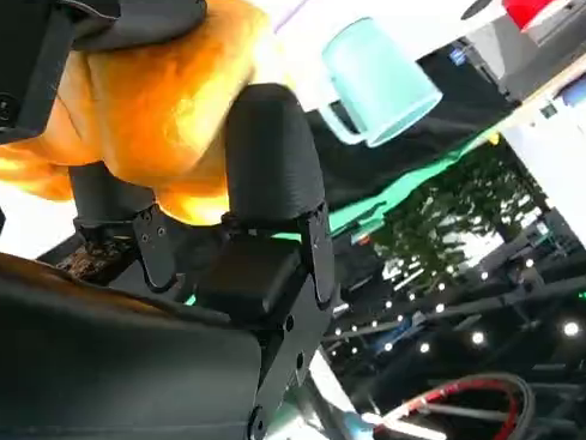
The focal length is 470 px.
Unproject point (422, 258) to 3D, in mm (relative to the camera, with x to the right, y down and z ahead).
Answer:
(1212, 361, 4494)

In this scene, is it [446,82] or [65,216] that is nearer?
[65,216]

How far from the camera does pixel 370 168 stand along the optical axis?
3.110 ft

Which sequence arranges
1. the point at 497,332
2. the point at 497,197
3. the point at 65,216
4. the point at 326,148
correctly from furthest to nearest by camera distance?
the point at 497,332
the point at 497,197
the point at 326,148
the point at 65,216

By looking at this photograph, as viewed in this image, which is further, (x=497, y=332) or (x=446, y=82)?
(x=497, y=332)

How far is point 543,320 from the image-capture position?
5.02 metres

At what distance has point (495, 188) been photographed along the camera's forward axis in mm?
4024

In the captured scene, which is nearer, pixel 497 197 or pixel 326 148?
pixel 326 148

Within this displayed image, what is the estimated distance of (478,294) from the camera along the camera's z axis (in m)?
5.36

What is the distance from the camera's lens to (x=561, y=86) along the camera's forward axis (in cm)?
203.1

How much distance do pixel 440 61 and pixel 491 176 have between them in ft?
10.62

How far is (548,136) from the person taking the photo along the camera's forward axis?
240.0cm

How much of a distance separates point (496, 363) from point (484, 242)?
1476 millimetres

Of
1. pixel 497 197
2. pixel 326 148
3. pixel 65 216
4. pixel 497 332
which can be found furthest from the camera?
pixel 497 332

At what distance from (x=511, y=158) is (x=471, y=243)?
993mm

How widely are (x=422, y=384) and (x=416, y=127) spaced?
191.42 inches

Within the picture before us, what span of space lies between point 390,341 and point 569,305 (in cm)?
186.6

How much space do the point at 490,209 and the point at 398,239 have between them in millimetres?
856

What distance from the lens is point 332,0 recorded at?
34.9cm

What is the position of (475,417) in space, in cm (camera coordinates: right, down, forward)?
(159.6, 174.1, 419.2)

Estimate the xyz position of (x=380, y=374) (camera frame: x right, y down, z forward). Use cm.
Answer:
(97.9, 174.5, 534.3)

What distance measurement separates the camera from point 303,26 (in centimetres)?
36.0

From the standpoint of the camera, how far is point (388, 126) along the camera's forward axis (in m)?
0.42
